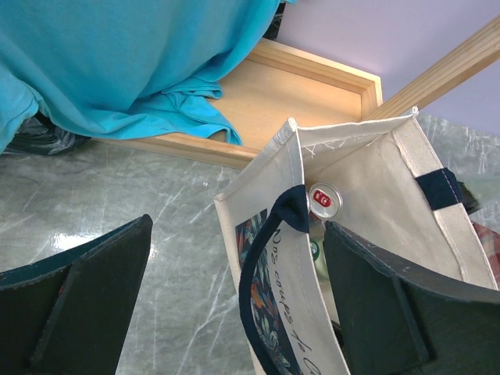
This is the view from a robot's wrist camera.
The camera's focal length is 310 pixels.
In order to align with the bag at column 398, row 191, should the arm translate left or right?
right
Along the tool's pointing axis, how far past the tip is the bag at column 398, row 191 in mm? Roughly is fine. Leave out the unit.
131
